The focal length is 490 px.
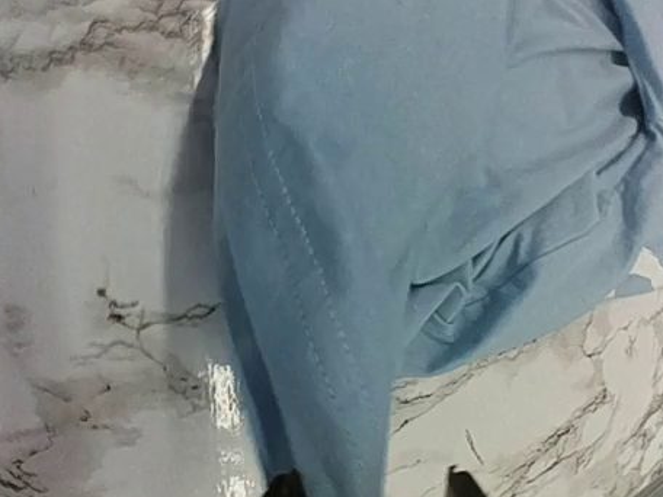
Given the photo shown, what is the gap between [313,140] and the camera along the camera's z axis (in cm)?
15.3

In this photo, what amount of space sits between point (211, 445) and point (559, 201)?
7.66 inches

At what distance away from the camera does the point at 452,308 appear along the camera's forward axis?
0.204 meters

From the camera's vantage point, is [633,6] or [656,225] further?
[656,225]

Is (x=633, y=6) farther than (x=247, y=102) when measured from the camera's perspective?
Yes

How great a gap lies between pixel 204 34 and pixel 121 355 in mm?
120

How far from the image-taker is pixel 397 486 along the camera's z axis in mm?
217

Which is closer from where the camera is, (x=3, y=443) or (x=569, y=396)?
(x=3, y=443)

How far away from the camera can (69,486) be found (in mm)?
155

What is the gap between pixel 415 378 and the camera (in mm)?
215

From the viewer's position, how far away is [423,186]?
189mm

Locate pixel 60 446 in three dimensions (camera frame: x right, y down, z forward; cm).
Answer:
(-10.2, 7.3, 15.4)

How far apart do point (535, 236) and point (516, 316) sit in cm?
3.9

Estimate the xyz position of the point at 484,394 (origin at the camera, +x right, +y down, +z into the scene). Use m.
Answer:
(0.078, 0.075, 0.235)

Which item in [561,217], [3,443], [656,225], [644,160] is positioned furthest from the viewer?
[656,225]

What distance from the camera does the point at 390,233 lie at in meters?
0.173

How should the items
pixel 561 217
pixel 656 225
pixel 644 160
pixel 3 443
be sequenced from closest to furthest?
pixel 3 443 < pixel 561 217 < pixel 644 160 < pixel 656 225

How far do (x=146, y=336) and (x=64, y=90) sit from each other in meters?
0.091

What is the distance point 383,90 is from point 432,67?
32 mm

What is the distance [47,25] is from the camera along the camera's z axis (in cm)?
14.2

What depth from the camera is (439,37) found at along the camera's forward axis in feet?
0.645

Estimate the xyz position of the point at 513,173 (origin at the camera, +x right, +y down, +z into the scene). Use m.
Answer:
(0.088, -0.036, 0.225)

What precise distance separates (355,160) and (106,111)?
3.53 inches
